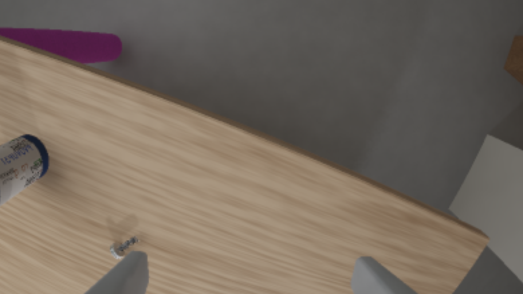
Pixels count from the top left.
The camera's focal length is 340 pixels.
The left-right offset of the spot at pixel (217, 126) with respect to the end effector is 2.2 cm to the left.
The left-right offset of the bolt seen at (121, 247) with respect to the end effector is 13.5 cm to the left.
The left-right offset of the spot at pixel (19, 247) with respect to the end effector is 30.3 cm to the left.
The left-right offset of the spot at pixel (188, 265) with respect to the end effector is 5.9 cm to the left.
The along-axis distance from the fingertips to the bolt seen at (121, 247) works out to 22.1 cm.
